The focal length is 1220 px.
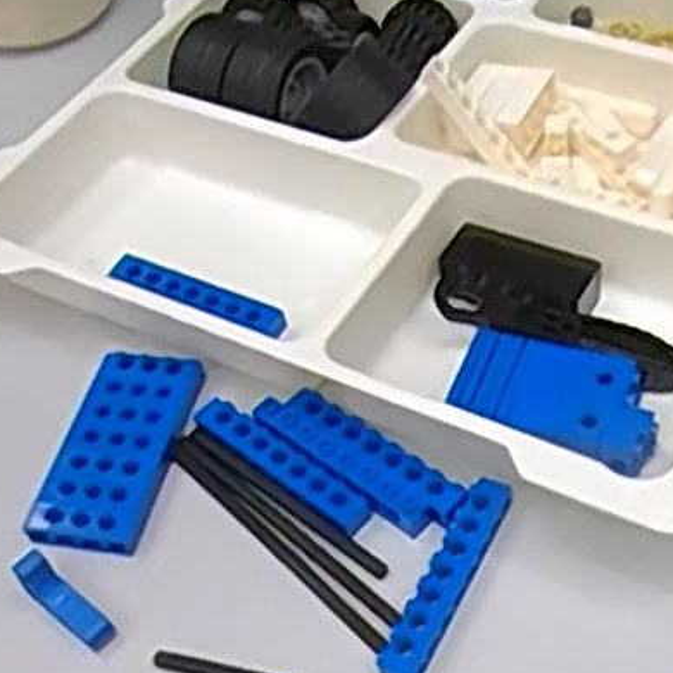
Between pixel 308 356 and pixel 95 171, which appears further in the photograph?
pixel 95 171

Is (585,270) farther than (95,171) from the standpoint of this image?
No

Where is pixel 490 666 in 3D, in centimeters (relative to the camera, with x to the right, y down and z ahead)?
(4.0, 8.5, 30.8)

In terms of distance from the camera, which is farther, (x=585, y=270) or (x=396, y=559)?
(x=585, y=270)

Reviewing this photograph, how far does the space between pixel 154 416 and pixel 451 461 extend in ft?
0.296

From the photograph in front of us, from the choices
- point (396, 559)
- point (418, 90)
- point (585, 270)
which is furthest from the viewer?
point (418, 90)

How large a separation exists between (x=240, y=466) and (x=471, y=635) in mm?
86

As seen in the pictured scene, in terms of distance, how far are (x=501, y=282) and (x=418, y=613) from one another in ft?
0.380

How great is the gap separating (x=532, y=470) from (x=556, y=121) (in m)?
0.162

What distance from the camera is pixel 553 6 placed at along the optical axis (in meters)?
0.465

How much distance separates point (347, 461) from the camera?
34.8 centimetres

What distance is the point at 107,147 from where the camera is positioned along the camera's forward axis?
0.449 m

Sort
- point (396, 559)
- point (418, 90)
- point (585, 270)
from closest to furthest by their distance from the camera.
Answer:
point (396, 559)
point (585, 270)
point (418, 90)

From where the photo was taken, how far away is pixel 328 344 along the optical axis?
353mm

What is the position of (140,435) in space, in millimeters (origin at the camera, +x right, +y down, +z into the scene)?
(-58, 30, 362)

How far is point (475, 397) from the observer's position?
1.126ft

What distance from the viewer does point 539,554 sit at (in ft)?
1.080

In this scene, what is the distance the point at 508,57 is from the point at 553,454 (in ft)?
0.623

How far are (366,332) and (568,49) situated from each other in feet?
0.500

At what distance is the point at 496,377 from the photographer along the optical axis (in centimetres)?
34.9

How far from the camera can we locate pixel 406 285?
380 mm

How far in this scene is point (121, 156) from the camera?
0.454 meters

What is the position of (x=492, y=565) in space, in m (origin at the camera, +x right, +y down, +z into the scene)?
(0.043, 0.062, 0.327)
